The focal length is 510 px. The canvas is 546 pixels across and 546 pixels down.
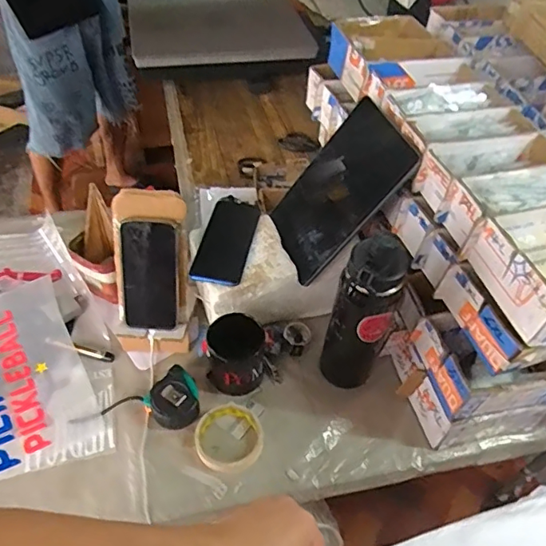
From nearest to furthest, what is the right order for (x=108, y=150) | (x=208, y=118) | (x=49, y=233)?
1. (x=49, y=233)
2. (x=208, y=118)
3. (x=108, y=150)

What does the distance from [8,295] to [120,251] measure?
0.28 meters

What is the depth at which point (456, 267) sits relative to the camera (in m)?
0.64

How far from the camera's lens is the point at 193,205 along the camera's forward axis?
3.455 ft

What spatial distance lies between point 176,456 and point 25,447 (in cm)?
21.2

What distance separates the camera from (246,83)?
4.701 ft

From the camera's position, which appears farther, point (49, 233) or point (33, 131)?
point (33, 131)

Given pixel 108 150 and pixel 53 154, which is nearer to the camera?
pixel 53 154

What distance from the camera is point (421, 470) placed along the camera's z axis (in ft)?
2.38

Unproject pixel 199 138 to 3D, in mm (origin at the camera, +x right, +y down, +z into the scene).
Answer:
(-184, -339, 1291)

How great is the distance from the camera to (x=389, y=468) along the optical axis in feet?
2.35

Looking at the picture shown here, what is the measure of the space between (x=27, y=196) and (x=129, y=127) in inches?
28.41

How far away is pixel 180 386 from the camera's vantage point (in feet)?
2.47

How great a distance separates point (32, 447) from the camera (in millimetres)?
714

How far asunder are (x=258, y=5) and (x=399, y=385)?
1293mm

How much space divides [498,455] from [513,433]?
0.04m

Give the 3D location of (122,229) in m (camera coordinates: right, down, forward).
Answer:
(-0.214, -0.062, 0.728)

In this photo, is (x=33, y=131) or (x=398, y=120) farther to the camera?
(x=33, y=131)

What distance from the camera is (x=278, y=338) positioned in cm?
82.8

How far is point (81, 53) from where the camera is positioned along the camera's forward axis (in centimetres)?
160.4

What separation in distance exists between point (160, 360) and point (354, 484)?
1.149ft

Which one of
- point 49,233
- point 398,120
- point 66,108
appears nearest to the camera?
point 398,120

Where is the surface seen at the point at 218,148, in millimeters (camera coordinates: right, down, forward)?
(-134, -307, 1260)
